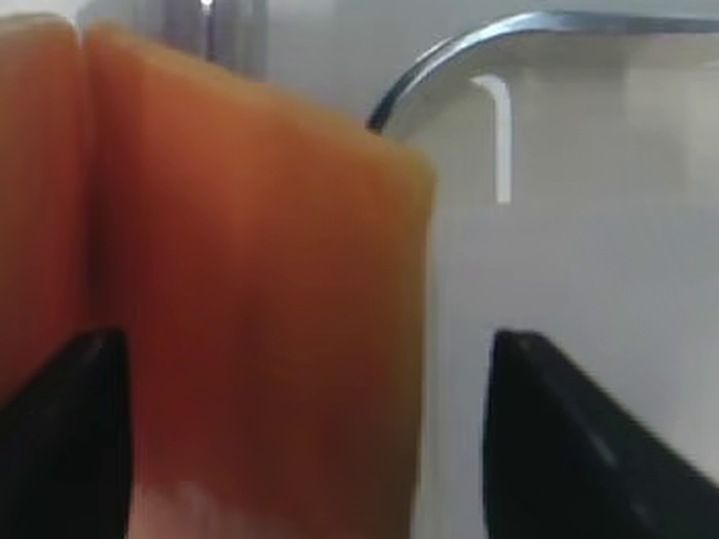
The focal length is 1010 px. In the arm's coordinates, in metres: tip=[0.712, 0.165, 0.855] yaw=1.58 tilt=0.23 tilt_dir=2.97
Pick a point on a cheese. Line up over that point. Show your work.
Cheese: at (260, 347)
Where the gripper would land: (309, 370)
Error right in the image ≈ -0.006 m
Error up in the image ≈ 0.004 m
Image right, in the arm's axes = (cos(yaw), sin(yaw)) = (cos(1.58), sin(1.58)) = (-0.009, 1.000)
Image up, in the arm's axes = (-sin(yaw), cos(yaw)) = (-1.000, -0.009)
Move = error right * image right + error up * image up = -0.006 * (-0.009, 1.000) + 0.004 * (-1.000, -0.009) = (-0.004, -0.006) m
Target = tip + move = (0.712, 0.165) + (-0.004, -0.006) = (0.708, 0.159) m
Length of the move = sqrt((-0.004)^2 + (-0.006)^2) = 0.007 m
Lined up before the move (within 0.02 m)? 0.007 < 0.02, so yes
